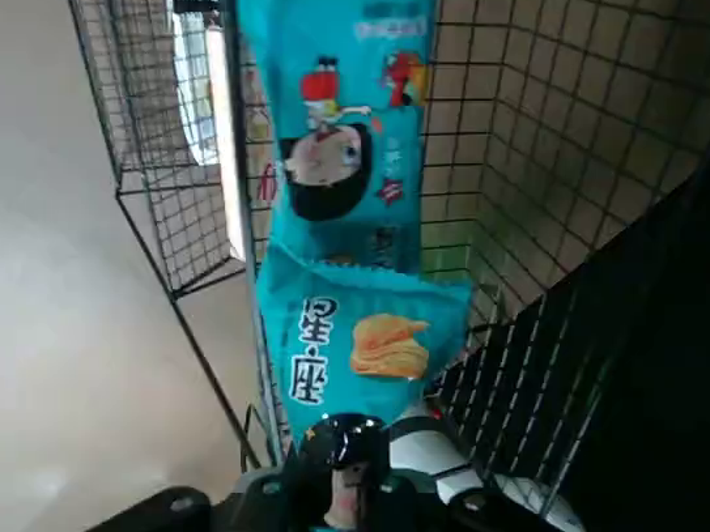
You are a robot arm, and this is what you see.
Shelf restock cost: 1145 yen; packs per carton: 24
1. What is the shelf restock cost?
The shelf restock cost is 1145 yen.
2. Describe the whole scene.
Teal snack packaging with a cartoon character, Chinese characters and a picture of chips hangs in front of a robot's dark gripper. Black wire mesh baskets stand behind and beside it, over a pale floor. The right side of the view is very dark.
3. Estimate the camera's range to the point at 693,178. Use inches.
29.3
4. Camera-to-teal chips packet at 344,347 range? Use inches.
5.0
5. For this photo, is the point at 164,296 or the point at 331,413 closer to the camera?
point at 331,413
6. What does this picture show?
A robot gripper is at a teal snack packet with cartoon artwork, with black wire baskets around it.
